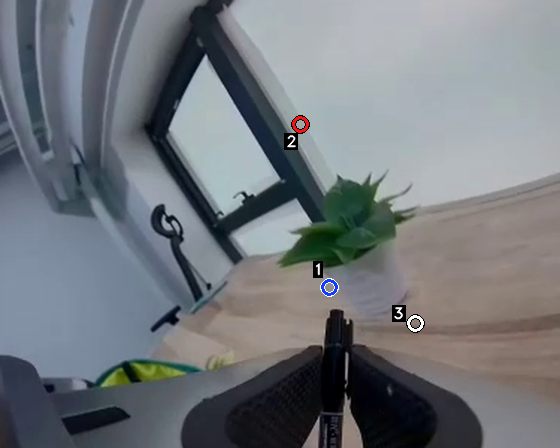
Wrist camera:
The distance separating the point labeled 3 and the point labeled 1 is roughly 19.9 centimetres.
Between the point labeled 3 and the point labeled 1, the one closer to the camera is the point labeled 3.
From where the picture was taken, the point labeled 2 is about 90.4 centimetres away.
